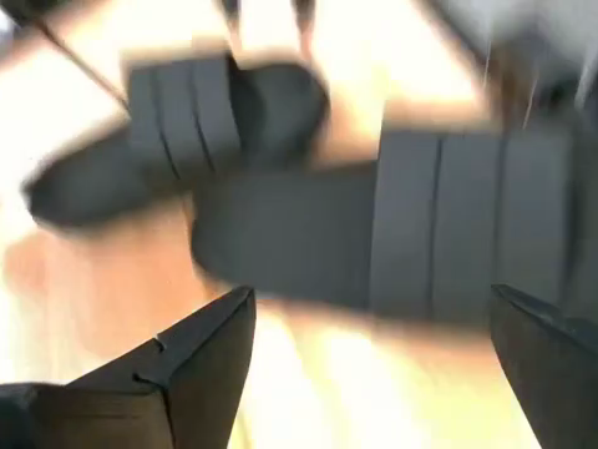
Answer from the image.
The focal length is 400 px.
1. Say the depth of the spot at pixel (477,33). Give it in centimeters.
about 27.0 cm
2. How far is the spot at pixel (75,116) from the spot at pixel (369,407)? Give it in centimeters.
about 38.9 cm
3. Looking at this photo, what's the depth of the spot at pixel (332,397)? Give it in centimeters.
about 22.9 cm
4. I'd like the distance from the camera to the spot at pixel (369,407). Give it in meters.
about 0.219 m
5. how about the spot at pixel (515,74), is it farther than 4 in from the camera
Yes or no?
yes
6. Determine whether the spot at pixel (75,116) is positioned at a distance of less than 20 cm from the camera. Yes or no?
no
